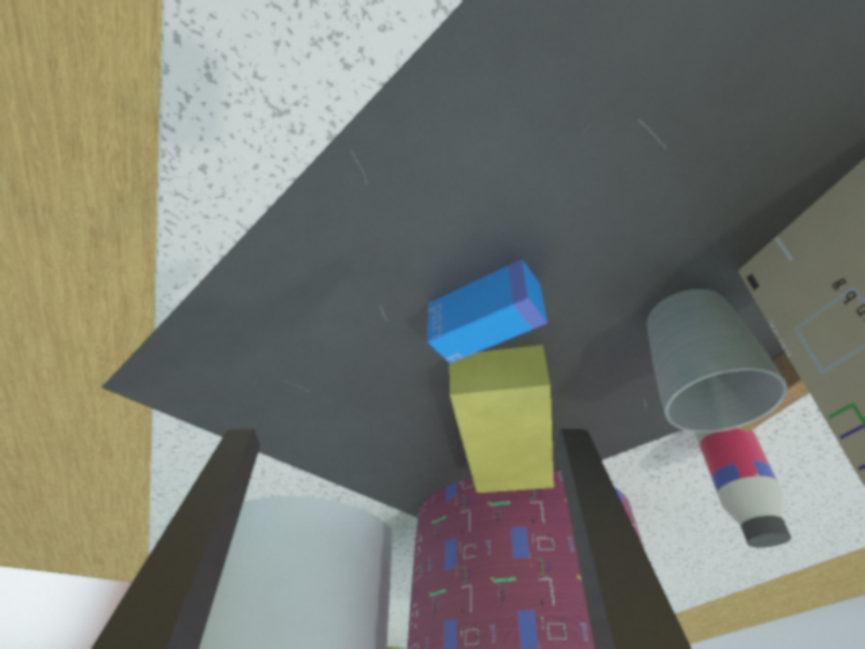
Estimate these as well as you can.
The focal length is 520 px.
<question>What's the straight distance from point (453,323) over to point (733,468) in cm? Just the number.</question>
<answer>26.3</answer>
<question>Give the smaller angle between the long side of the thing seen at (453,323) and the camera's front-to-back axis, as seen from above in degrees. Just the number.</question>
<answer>55</answer>
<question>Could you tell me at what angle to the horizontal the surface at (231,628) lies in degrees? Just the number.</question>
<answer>90</answer>
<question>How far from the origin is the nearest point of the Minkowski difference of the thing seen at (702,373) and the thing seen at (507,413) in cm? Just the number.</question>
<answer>6.6</answer>
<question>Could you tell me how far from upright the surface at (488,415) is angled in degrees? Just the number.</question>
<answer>90</answer>
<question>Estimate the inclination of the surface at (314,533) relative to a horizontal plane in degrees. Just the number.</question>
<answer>89</answer>
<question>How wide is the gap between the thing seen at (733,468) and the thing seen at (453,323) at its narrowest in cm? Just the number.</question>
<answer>22.3</answer>
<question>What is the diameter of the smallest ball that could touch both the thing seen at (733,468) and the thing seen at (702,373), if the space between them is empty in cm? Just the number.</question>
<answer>10.2</answer>
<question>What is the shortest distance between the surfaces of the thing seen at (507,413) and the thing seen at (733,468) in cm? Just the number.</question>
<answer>12.5</answer>
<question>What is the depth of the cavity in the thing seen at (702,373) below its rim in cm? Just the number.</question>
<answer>6.4</answer>
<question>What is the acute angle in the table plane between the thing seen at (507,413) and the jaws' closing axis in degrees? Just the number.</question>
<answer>81</answer>
